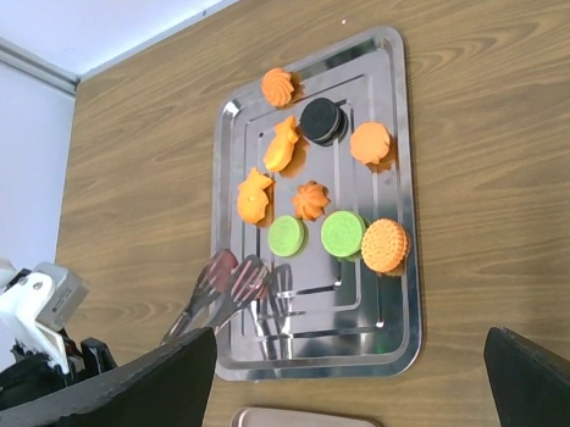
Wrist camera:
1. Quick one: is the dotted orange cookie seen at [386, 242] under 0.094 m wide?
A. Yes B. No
A
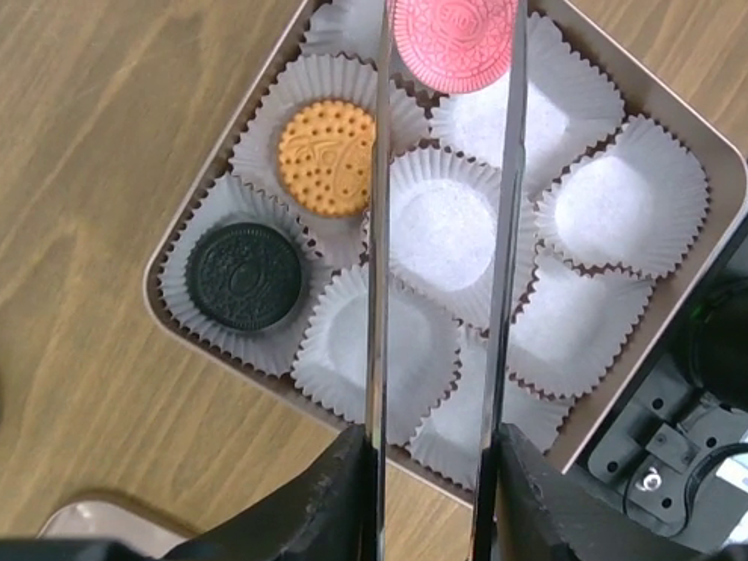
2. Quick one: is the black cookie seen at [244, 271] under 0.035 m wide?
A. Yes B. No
B
